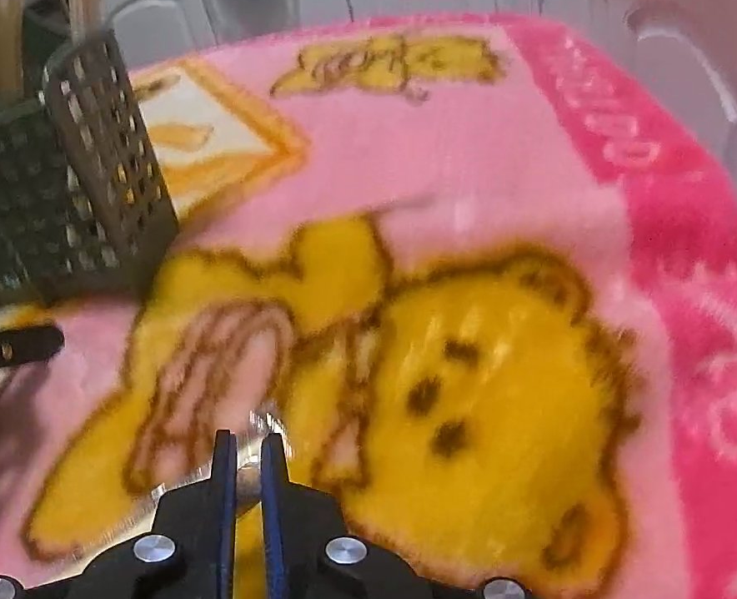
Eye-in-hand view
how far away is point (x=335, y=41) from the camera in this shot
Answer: Approx. 20.6 in.
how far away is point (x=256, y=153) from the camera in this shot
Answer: Approx. 12.7 in.
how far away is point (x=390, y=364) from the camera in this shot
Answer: Approx. 7.2 in.
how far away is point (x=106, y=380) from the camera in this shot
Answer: Approx. 7.5 in.
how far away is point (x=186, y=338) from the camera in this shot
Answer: Approx. 8.0 in.
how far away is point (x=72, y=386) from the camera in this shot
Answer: Approx. 7.5 in.
